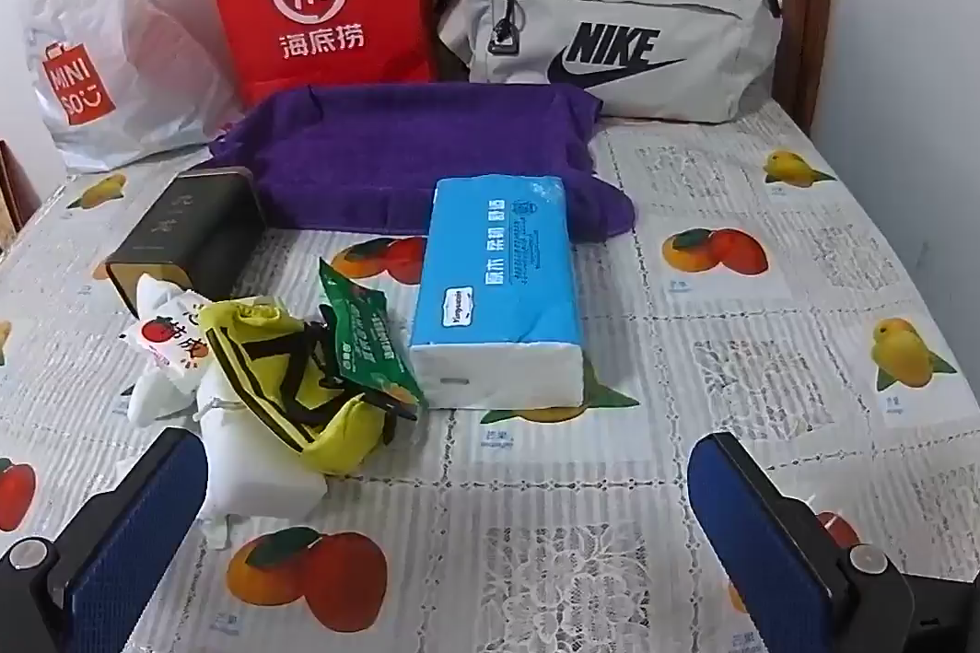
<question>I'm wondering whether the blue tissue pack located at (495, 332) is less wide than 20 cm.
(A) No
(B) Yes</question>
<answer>B</answer>
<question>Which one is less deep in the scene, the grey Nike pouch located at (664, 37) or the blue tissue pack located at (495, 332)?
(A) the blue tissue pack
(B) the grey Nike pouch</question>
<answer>A</answer>
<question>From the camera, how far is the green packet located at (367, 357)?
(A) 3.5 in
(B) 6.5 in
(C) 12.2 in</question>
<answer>C</answer>
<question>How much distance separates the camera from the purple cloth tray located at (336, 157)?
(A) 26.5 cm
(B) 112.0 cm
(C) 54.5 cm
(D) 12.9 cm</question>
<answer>C</answer>
